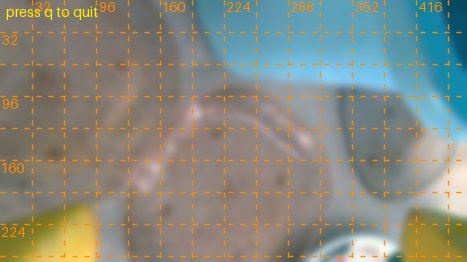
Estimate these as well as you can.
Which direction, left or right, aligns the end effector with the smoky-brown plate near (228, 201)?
Left.

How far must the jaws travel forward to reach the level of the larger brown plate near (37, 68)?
Around 5.1 inches.

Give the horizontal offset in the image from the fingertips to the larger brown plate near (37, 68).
Left 4.8 inches.

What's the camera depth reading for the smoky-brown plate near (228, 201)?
Around 10.7 inches.

